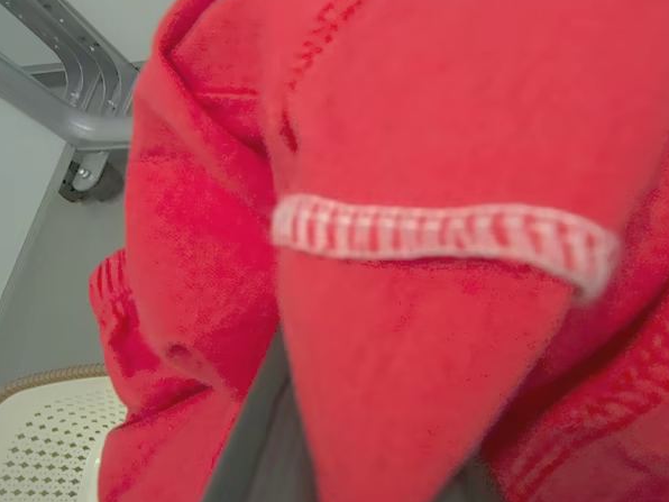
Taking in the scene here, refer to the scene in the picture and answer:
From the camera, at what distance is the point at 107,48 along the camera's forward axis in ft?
2.40

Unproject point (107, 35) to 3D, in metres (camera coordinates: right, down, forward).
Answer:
(-0.315, -0.300, 0.736)

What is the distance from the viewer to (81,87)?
748mm

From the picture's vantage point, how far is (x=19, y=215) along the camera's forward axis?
2.311ft

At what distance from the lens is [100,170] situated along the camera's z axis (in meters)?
0.74

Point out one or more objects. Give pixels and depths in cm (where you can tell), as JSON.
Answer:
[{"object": "grey metal rail", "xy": [65, 48], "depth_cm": 72.2}, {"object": "garment", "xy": [519, 111]}]

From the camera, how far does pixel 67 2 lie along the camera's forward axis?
685 mm

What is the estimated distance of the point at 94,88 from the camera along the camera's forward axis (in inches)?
29.65

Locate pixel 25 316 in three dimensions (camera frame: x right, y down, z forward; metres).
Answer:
(-0.389, 0.081, 0.689)

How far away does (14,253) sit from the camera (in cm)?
70.0

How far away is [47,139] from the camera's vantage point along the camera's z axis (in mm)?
733
